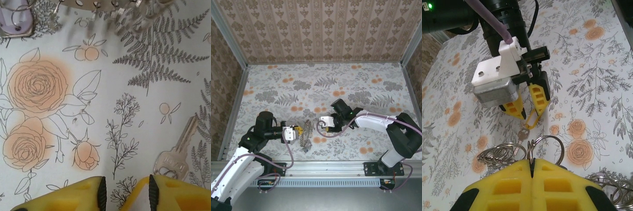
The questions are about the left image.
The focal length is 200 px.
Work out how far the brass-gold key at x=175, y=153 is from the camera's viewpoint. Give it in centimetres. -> 14.0 cm
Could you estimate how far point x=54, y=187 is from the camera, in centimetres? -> 13.1 cm
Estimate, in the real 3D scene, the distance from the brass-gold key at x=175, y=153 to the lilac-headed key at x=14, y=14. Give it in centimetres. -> 15.3 cm
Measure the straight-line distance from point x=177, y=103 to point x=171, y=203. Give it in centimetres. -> 9.7 cm
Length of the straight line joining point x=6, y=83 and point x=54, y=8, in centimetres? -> 6.5 cm
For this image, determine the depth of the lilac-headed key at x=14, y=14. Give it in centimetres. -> 15.0 cm
